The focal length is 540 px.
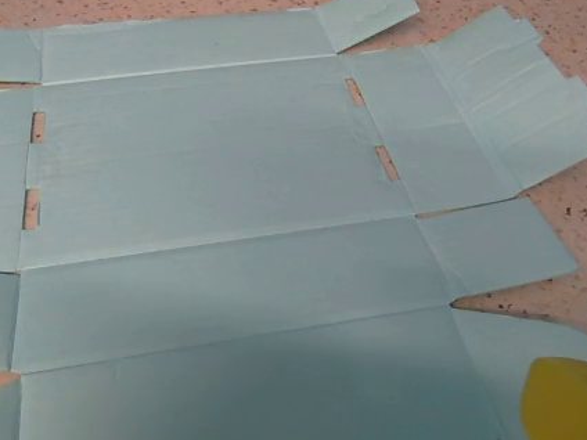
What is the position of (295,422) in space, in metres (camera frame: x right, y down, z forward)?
(0.000, 0.061, 0.167)

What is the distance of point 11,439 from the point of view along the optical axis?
15.5 cm

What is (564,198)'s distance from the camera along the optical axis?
22.9 centimetres

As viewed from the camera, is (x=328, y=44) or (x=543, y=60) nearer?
(x=543, y=60)

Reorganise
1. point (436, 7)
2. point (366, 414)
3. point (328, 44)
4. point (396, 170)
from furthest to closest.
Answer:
point (436, 7) → point (328, 44) → point (396, 170) → point (366, 414)

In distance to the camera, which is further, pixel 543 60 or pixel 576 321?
pixel 543 60

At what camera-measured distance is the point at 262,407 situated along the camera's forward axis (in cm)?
16.8

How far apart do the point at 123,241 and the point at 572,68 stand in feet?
0.773

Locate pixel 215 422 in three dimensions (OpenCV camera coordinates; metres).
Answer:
(-0.024, 0.060, 0.164)

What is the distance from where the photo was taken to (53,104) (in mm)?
236

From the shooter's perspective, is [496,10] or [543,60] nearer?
[543,60]

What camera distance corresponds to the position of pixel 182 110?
0.240 metres

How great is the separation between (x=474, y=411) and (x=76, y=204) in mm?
157

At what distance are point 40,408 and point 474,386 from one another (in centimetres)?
13.4

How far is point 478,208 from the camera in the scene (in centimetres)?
22.1

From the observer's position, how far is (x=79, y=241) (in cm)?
19.6

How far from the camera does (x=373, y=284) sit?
0.197 m

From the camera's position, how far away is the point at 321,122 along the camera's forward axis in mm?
243

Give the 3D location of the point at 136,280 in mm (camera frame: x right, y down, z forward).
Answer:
(-55, 21, 189)

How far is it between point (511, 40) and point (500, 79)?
0.020 metres

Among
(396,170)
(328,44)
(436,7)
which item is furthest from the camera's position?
(436,7)

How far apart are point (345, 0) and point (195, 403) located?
0.706ft

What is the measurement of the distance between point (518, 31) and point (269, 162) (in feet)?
0.430
